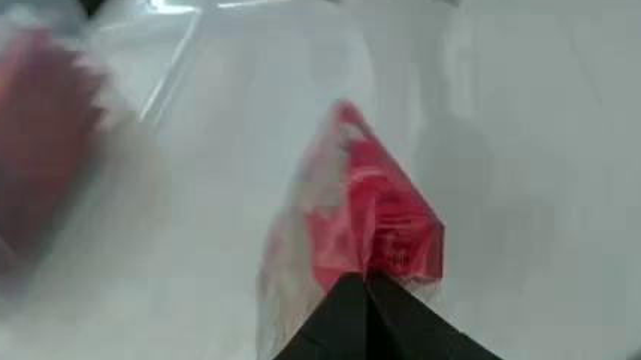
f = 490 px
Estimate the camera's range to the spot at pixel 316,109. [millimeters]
Estimated at 376 millimeters.
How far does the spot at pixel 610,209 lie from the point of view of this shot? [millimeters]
Roughly 252 millimeters from the viewpoint.
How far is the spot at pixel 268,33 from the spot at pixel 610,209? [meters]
0.339 meters or so.
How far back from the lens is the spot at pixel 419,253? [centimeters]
About 11.5 centimeters.
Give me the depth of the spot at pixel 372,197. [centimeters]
Its depth is about 12.4 centimeters.
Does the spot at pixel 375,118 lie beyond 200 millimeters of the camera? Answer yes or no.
yes
